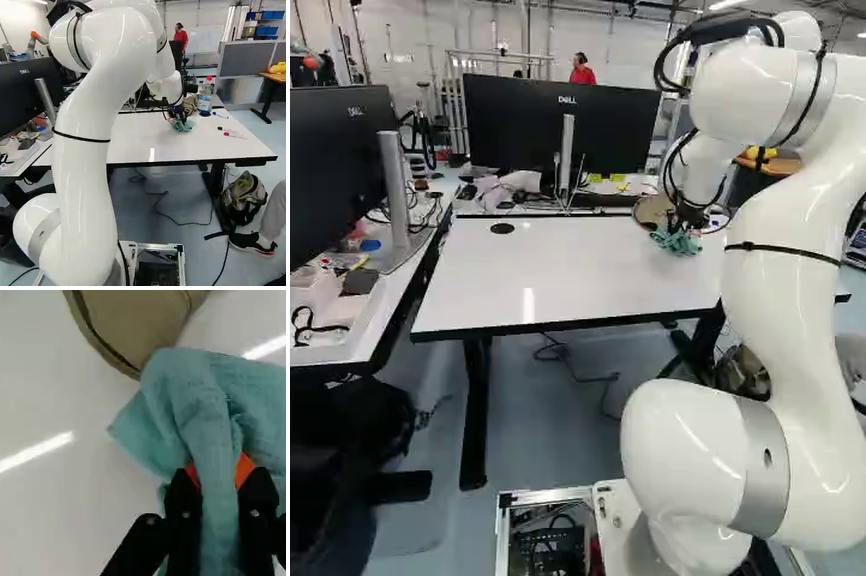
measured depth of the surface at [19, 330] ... 28.4 cm
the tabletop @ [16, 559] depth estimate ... 24.9 cm
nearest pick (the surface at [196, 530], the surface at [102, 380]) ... the surface at [196, 530]
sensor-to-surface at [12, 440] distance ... 26.8 cm
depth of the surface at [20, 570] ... 24.7 cm
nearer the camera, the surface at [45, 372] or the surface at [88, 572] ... the surface at [88, 572]
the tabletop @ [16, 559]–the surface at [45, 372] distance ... 17.3 cm
